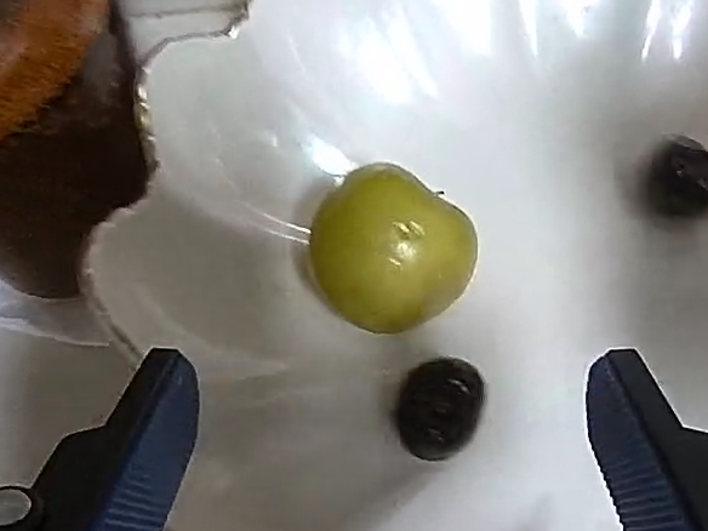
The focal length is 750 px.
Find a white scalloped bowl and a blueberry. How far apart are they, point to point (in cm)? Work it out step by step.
White scalloped bowl: pixel (497, 44), depth: about 27.6 cm
Blueberry: pixel (437, 410), depth: about 19.5 cm
Difference across the image: about 11.6 cm
Depth difference = 27.6 - 19.5 = 8.1 cm
Distance = sqrt(difference across the image^2 + depth difference^2) = sqrt(11.6^2 + 8.1^2) = 14.1 cm
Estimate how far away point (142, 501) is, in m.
0.086
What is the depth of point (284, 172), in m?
0.239
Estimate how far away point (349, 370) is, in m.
0.221
